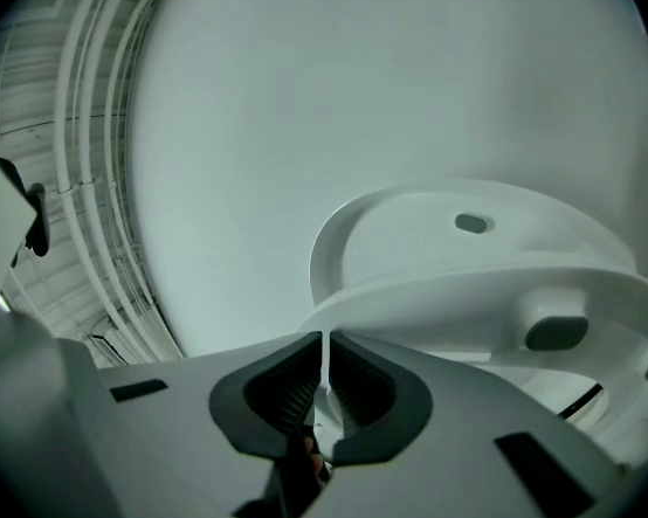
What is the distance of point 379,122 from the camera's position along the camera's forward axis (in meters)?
0.207

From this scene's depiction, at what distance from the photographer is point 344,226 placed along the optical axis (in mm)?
285

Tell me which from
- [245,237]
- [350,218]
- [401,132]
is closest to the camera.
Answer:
[401,132]

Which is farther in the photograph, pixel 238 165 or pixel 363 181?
pixel 238 165

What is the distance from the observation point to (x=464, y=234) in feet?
0.630

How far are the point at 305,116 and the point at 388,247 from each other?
0.873 feet

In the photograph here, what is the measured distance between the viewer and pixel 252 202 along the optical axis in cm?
37.9

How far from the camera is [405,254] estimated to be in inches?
9.80

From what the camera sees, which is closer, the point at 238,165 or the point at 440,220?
the point at 440,220

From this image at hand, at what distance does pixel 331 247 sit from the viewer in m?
0.301

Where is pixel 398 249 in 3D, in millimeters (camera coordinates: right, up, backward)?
(112, 14, -253)

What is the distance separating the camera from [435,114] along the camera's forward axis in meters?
0.168

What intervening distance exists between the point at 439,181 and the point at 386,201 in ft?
0.255

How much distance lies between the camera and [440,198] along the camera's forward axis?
19.9 cm

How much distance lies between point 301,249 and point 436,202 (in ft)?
0.845

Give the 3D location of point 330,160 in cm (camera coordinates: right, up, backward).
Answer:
(1.0, 16.1, -26.4)
